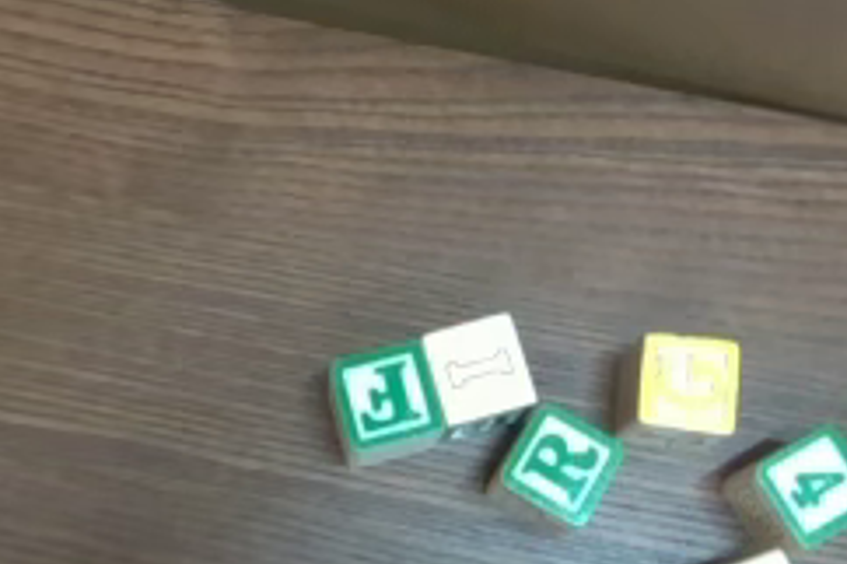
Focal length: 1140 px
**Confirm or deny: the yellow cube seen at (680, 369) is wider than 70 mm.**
No

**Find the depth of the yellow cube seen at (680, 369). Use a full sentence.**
The yellow cube seen at (680, 369) has a depth from the camera of 14.0 in.

